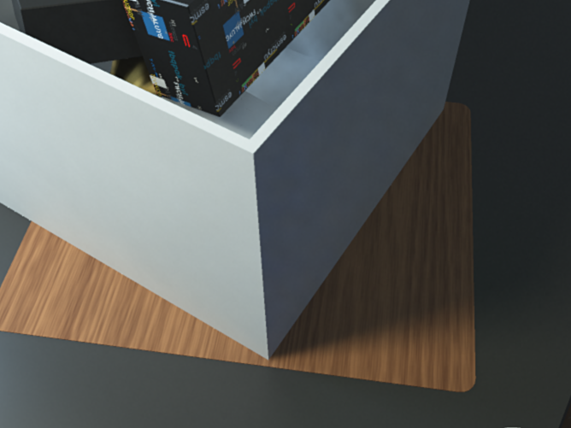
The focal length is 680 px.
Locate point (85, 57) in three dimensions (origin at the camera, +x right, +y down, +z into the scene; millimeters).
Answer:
(-140, -110, 477)

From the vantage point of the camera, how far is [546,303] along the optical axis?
0.511 m

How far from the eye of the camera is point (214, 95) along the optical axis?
0.467 meters

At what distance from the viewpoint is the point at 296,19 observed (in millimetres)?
522

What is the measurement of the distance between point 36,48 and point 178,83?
0.135 m

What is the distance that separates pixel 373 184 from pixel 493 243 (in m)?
0.111

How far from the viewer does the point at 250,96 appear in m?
0.536

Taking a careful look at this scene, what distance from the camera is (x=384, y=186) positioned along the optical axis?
56.3 centimetres

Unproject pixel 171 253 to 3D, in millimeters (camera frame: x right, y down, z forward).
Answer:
(-75, 26, 446)

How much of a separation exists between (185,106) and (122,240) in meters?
0.112

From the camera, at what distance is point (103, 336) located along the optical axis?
19.62 inches

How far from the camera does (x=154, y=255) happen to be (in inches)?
18.30

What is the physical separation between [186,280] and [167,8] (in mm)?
179

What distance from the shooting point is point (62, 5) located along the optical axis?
448 mm

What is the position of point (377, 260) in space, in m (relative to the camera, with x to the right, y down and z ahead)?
(0.073, 0.037, 0.535)

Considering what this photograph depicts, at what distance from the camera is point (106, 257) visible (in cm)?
52.4

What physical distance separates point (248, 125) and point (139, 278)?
0.467 feet

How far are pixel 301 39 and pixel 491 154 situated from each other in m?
0.216
